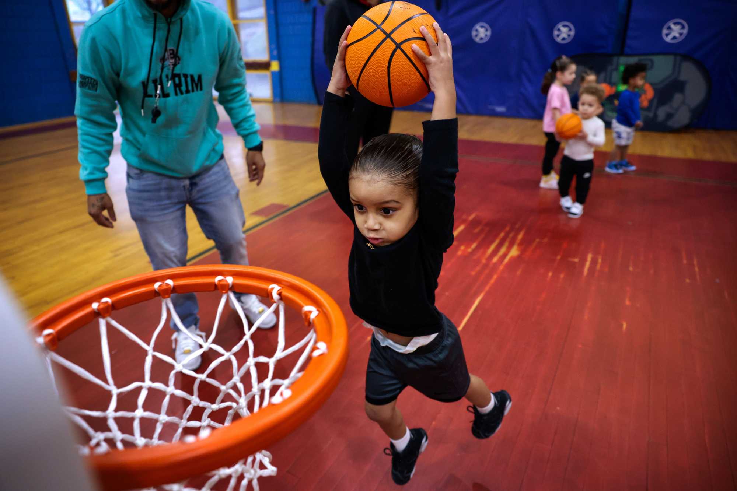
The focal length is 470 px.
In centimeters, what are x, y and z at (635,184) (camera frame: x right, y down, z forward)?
(299, -68, 527)

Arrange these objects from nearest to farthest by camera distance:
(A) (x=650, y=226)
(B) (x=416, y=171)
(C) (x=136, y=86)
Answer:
(B) (x=416, y=171) < (C) (x=136, y=86) < (A) (x=650, y=226)

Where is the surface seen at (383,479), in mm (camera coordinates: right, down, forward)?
(58, 893, 1801)

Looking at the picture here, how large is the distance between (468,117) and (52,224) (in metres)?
7.78

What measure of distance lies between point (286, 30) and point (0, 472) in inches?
502

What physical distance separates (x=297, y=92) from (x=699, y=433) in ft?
38.8

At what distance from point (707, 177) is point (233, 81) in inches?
221

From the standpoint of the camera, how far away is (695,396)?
2.17 meters

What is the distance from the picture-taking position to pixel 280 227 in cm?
417

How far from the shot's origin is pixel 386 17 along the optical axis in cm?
139

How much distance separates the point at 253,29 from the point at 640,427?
13.1m

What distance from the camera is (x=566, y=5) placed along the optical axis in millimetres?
8406

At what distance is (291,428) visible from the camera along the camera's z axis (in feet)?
3.17

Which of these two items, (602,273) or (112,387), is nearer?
(112,387)

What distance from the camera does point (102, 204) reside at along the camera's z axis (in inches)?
81.4

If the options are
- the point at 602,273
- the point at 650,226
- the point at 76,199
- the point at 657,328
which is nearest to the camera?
the point at 657,328

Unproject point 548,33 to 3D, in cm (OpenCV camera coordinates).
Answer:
(332, -391, 870)

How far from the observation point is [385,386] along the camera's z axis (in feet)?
5.24

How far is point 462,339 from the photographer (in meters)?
2.60

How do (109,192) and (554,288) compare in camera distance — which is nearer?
(554,288)

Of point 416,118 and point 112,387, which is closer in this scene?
point 112,387

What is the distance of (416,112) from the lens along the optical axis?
10.1 meters

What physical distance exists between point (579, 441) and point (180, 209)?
206 cm
